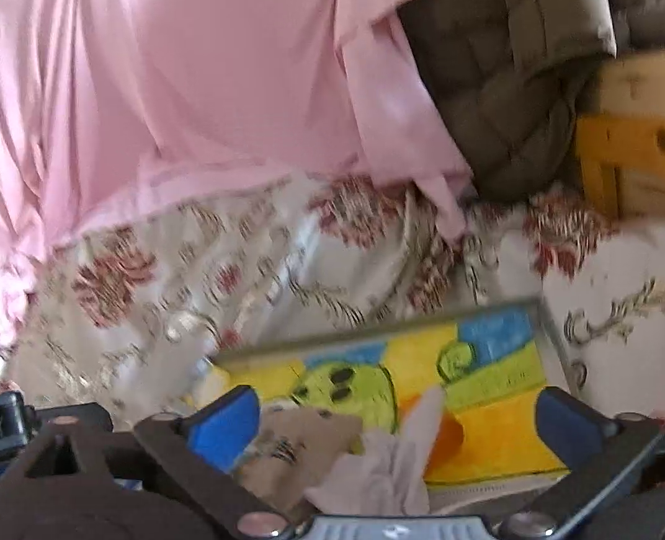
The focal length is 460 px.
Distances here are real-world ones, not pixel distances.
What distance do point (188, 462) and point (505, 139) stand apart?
22.93 inches

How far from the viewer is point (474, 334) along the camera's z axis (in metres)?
0.400

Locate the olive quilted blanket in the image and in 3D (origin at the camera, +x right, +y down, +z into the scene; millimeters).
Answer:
[529, 30], at (211, -273, 431)

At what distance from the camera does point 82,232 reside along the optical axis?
722 millimetres

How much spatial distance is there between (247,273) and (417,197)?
0.245 meters

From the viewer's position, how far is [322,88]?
87.4 centimetres

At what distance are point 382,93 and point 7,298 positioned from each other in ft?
2.495

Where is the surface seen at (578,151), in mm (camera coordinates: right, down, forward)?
(310, -155, 515)

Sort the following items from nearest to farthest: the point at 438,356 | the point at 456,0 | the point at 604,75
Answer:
the point at 438,356 < the point at 604,75 < the point at 456,0

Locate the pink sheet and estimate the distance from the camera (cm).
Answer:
(194, 54), 86.1 cm

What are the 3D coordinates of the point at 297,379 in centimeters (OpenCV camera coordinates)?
(-3.6, 10.7, 44.8)

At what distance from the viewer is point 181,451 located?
77 millimetres

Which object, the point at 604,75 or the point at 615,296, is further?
the point at 604,75

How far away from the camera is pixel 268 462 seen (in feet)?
0.909

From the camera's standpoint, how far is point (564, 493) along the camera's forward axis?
0.057 m

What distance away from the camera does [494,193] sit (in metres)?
0.605

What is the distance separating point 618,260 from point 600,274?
0.019 m

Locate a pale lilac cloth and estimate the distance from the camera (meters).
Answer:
(392, 470), 0.230 meters

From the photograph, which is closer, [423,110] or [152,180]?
[423,110]

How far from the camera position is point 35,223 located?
0.871 metres
